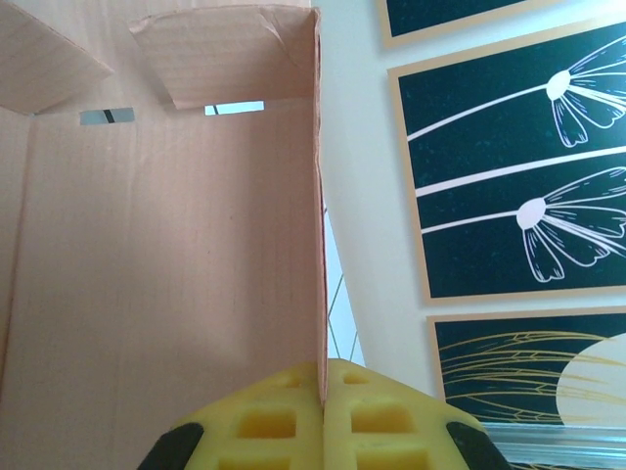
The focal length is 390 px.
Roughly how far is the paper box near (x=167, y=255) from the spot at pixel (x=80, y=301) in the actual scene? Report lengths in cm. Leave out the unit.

3.7

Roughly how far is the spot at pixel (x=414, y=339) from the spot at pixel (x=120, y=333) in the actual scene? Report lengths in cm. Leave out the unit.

53.0

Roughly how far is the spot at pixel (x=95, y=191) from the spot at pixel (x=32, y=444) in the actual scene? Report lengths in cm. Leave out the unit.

9.3

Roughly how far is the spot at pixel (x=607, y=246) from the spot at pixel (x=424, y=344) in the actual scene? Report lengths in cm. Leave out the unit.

27.8

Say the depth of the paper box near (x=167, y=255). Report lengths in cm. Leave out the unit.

14.2

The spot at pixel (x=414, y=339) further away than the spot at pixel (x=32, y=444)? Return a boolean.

true

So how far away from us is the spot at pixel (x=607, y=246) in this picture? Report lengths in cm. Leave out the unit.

47.3

